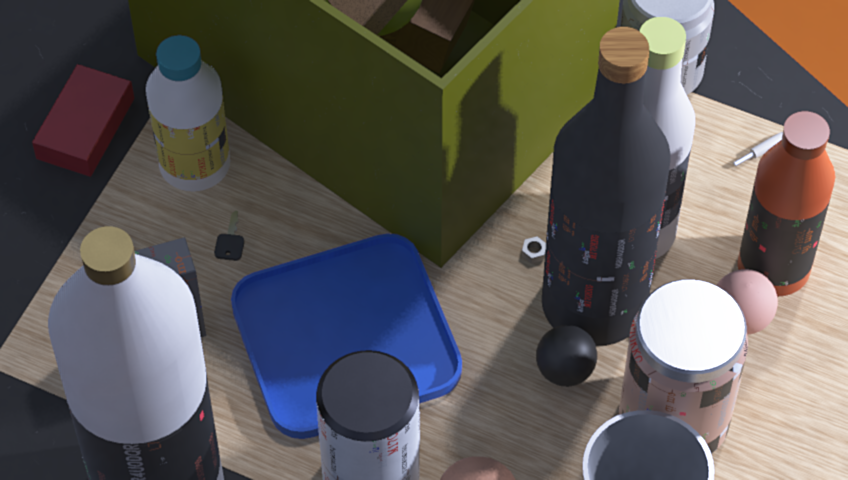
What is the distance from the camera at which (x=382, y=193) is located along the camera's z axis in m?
1.66

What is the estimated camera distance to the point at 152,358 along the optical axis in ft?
4.49

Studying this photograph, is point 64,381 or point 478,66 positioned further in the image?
point 478,66

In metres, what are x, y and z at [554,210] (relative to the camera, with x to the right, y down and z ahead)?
(0.086, -0.019, 1.544)

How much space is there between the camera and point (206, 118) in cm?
165.1

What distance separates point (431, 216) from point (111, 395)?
334 millimetres

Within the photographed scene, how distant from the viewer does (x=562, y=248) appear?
1.56 metres

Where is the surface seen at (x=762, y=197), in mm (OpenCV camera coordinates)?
(230, -29, 1585)

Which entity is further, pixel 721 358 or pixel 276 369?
pixel 276 369

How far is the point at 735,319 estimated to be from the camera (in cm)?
151.1

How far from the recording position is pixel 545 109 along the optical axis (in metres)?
1.67

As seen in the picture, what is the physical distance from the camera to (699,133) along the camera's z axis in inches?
68.75

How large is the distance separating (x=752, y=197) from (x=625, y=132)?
18.0 centimetres

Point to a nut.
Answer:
(533, 256)

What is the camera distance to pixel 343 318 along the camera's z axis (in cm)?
165.8

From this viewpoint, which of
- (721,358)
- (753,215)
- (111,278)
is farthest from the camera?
(753,215)

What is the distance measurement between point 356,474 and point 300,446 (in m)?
0.10

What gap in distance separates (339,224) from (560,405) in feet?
0.71
